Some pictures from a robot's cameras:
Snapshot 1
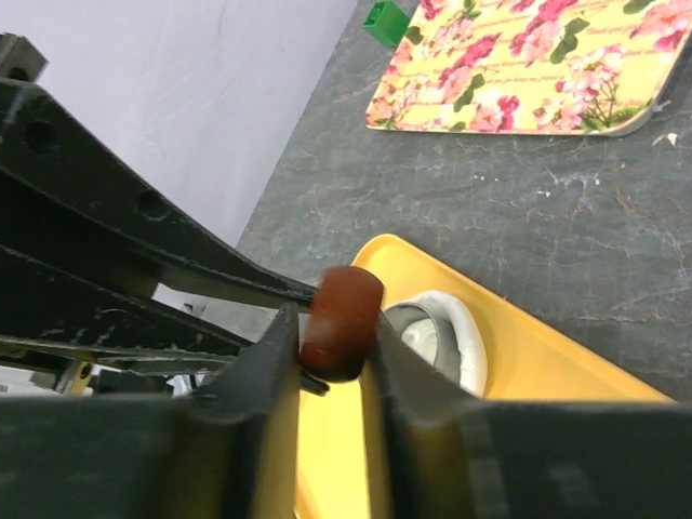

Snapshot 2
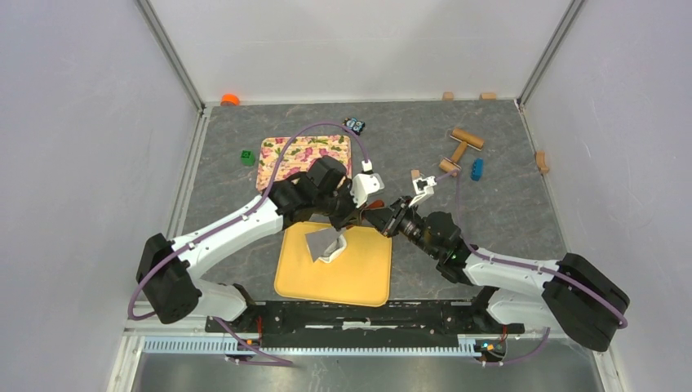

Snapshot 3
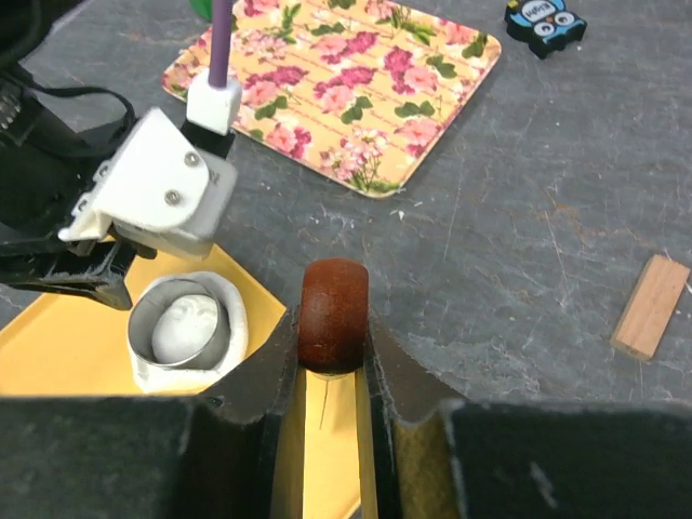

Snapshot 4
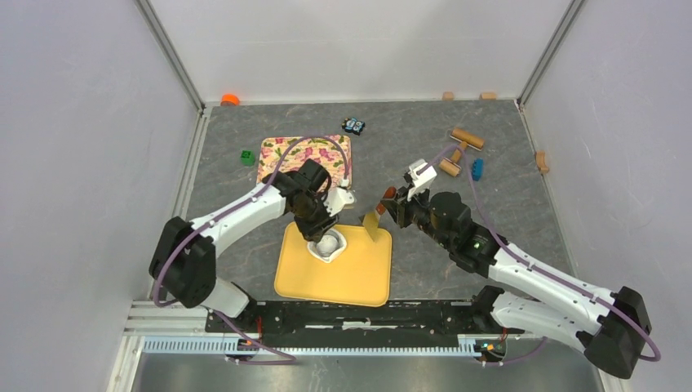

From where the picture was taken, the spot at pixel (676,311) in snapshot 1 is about 22.7 cm away.
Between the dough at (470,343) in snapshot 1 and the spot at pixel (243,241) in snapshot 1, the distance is 45.0 cm.
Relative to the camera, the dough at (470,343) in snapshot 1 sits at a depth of 28.4 cm.
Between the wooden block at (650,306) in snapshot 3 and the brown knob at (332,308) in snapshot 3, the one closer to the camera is the brown knob.
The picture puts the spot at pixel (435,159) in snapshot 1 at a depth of 41.0 cm.
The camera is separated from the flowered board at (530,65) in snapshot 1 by 35.8 cm.
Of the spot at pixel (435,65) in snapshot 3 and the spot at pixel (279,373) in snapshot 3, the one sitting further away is the spot at pixel (435,65) in snapshot 3.
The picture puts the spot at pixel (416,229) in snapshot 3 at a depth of 38.9 cm.
